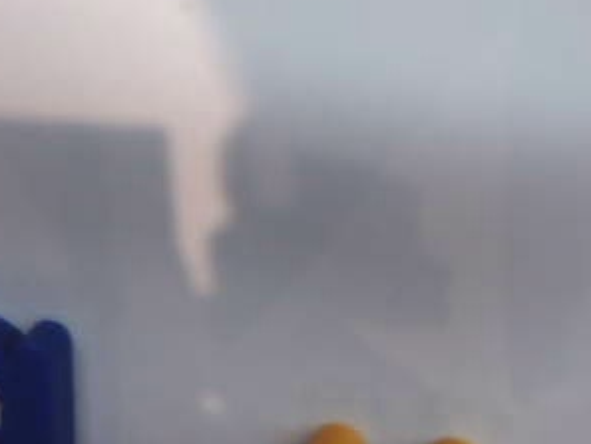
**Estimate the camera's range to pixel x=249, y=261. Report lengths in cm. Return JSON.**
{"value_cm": 10.8}

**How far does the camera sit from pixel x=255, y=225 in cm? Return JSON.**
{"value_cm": 10.6}

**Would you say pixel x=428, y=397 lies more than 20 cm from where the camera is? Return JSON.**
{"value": false}

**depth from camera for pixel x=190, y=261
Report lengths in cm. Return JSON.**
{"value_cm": 11.0}

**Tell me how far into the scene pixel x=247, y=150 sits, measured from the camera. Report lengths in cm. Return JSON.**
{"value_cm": 10.3}

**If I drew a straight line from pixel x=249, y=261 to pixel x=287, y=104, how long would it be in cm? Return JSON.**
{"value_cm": 2.0}

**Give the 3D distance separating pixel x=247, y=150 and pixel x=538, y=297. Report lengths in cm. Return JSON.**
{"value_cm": 3.7}

